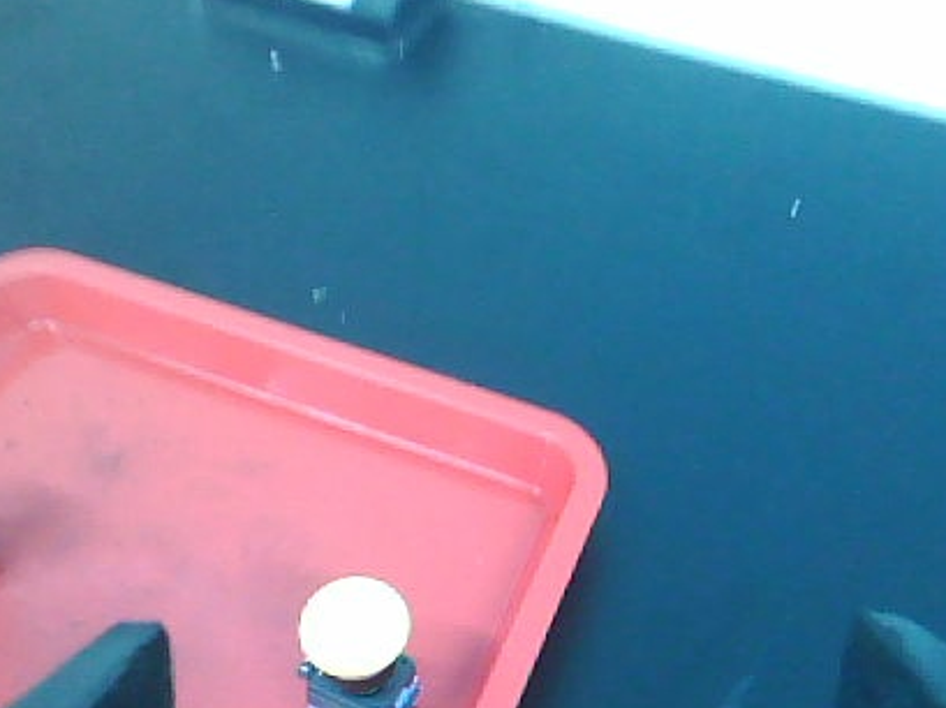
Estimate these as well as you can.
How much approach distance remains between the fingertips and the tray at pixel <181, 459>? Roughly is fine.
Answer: roughly 39 cm
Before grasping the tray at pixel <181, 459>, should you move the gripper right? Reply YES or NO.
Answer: NO
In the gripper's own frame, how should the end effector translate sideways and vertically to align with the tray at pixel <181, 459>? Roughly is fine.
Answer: left 15 cm; down 14 cm
